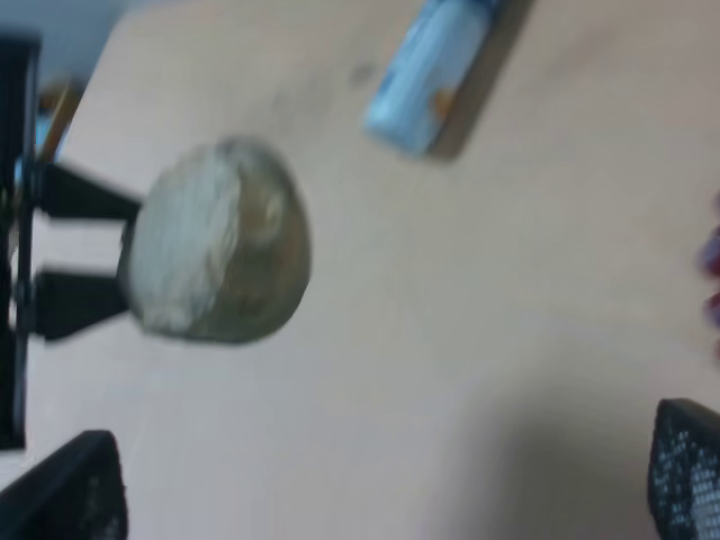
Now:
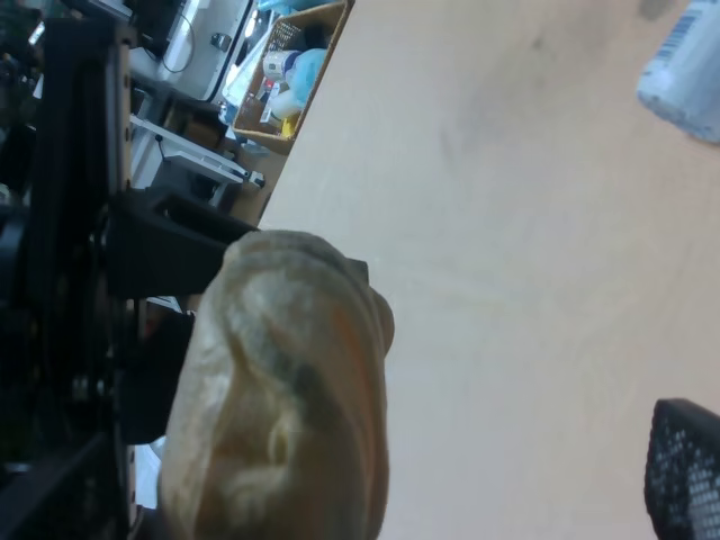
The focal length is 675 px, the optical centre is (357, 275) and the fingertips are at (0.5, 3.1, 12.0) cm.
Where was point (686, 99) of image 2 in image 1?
[398, 120]
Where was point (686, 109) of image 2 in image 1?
[399, 128]
